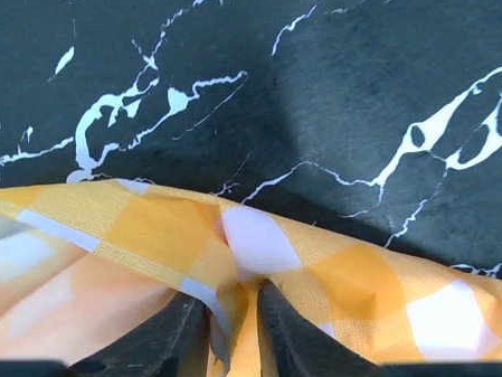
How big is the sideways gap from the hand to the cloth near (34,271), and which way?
From here, 6.6 cm to the left.
